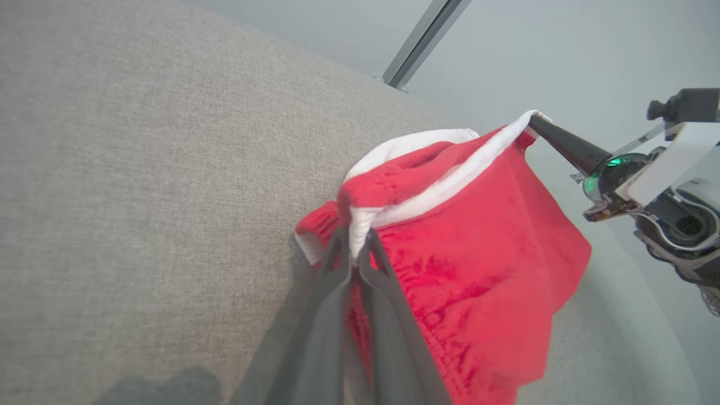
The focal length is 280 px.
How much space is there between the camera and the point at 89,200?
102 mm

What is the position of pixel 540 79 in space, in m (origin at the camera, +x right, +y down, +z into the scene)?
(0.461, -0.353, 0.701)

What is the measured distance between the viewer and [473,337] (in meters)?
0.150

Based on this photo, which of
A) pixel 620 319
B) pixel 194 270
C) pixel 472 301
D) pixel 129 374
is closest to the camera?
pixel 129 374

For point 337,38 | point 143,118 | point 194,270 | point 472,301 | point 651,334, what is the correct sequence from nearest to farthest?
point 194,270, point 143,118, point 472,301, point 651,334, point 337,38

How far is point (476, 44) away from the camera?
0.594 metres

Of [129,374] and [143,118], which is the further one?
[143,118]

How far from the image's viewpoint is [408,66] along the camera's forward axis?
0.615m

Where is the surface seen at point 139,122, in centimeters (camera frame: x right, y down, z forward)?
(-10.8, -4.5, 13.0)

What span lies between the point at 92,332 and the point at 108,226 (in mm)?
39

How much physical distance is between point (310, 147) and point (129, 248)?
11.4cm

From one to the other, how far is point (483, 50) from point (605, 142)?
0.717 metres

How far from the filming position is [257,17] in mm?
459

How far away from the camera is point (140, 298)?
9.6cm

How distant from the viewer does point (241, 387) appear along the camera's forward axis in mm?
100

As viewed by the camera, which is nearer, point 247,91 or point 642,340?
point 247,91

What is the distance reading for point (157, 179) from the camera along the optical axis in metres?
0.120

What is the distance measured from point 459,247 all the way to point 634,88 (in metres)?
1.016

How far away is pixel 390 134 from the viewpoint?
24.9 cm

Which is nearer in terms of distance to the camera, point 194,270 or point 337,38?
point 194,270

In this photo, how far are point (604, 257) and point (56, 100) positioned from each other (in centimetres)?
60.3

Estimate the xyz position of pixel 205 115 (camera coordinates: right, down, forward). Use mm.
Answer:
(-87, -56, 152)

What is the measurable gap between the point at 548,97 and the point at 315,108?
819 mm
